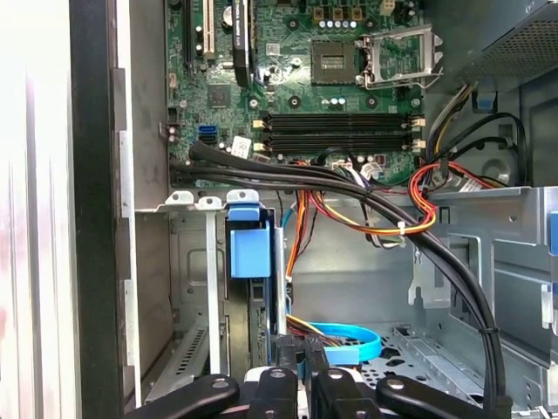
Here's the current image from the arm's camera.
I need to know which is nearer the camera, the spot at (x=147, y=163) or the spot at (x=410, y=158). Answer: I'd say the spot at (x=147, y=163).
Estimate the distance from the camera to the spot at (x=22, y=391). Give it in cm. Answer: Maybe 34.0 cm.
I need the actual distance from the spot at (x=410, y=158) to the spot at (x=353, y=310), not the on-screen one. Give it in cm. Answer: Just about 16.2 cm.
